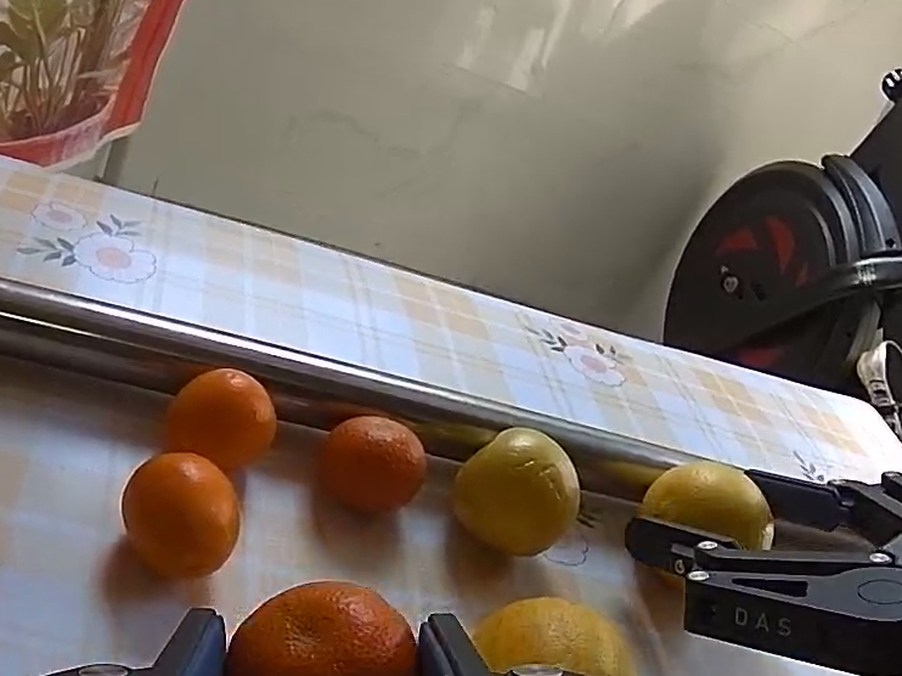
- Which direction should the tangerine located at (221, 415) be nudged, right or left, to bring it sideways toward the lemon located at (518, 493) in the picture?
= right
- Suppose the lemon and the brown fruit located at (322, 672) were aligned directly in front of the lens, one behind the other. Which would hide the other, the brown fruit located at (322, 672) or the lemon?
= the brown fruit
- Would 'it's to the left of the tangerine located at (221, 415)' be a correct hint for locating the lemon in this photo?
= no
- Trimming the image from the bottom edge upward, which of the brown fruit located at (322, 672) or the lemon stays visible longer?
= the lemon
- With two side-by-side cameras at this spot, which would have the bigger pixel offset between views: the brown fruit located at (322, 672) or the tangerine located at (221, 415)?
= the brown fruit
